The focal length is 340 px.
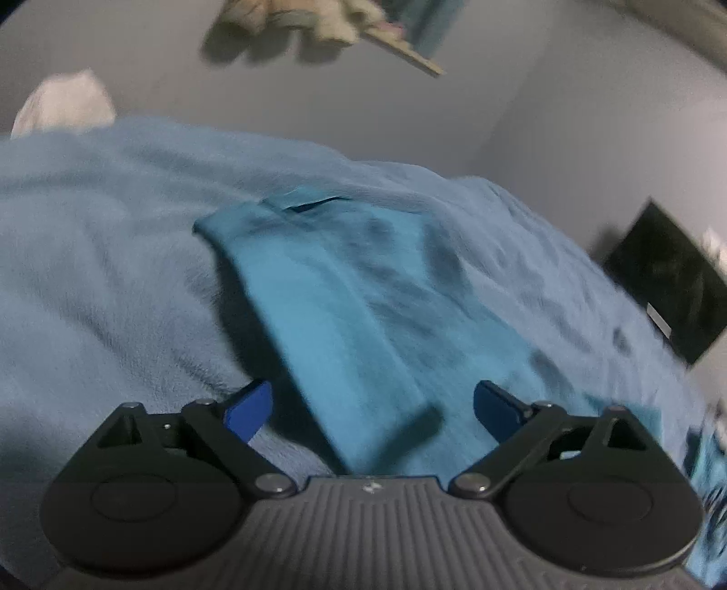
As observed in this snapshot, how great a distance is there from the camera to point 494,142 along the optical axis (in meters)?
2.046

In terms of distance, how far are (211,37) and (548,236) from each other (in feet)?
4.982

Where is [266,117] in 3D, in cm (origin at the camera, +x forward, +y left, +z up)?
(144.0, 51.2, 88.8)

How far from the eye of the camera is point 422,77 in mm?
1621

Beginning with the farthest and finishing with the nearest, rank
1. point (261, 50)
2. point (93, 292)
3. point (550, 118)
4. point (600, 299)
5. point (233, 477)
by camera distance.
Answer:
point (550, 118)
point (261, 50)
point (600, 299)
point (93, 292)
point (233, 477)

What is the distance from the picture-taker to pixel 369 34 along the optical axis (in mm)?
1327

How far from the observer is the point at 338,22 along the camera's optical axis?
1.165m

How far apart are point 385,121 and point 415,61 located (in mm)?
415

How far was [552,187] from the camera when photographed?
1769 mm

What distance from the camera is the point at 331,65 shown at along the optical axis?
1.368m

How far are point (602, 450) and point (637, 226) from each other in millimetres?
1822

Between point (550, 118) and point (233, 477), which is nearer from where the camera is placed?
point (233, 477)

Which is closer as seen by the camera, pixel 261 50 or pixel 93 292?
pixel 93 292

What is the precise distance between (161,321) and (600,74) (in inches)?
99.58

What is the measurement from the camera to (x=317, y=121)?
1571 millimetres

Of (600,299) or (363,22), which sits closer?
(600,299)

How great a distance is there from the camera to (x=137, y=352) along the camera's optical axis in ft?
0.535

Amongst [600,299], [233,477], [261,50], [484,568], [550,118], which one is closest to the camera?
[484,568]

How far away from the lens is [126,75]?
918 mm

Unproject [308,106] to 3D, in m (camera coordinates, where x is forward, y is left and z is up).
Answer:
(1.494, 0.317, 0.966)

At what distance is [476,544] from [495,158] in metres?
2.382

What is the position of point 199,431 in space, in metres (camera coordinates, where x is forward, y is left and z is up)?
(0.076, 0.045, -0.035)

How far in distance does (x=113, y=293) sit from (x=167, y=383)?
74 millimetres
